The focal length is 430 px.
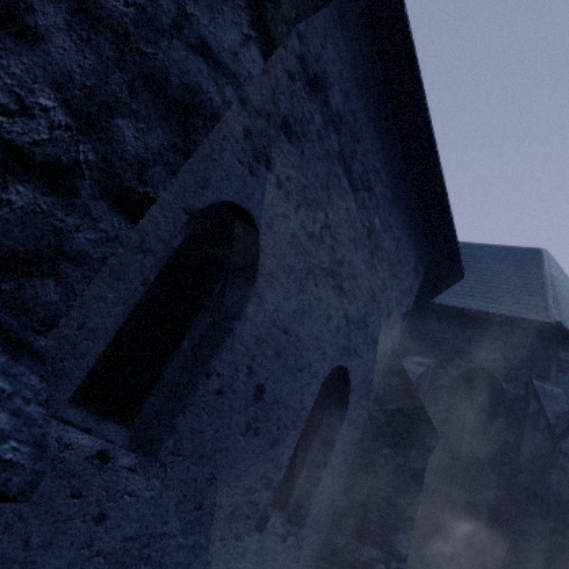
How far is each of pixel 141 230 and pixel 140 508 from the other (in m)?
2.06

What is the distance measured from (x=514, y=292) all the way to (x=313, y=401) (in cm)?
751

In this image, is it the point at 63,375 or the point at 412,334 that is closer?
the point at 63,375

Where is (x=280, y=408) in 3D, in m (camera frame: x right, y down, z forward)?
(-0.02, 1.33, 4.68)

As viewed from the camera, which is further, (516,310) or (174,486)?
(516,310)

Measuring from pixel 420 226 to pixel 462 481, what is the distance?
4987 mm

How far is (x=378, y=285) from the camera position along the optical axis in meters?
6.40

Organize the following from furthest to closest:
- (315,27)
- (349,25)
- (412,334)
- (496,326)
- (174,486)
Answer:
1. (412,334)
2. (496,326)
3. (349,25)
4. (315,27)
5. (174,486)

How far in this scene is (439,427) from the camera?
8705 millimetres

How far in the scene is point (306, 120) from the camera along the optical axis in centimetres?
443

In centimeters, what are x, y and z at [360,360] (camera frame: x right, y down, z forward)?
(113, 111, 622)

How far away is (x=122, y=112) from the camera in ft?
3.83

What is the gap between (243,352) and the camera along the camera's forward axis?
4082 millimetres

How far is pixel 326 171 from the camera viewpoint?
191 inches

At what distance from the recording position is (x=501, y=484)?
7551 millimetres

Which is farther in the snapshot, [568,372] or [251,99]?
[568,372]

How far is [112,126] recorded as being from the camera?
3.78 feet

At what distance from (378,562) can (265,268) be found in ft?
14.4

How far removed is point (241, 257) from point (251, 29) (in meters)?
2.80

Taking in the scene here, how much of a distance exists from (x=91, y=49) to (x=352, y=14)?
472 cm

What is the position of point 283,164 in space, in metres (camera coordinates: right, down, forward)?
(0.01, -1.15, 4.21)

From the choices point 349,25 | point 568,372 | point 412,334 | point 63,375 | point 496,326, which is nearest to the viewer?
point 63,375

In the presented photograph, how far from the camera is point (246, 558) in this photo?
4.52 meters
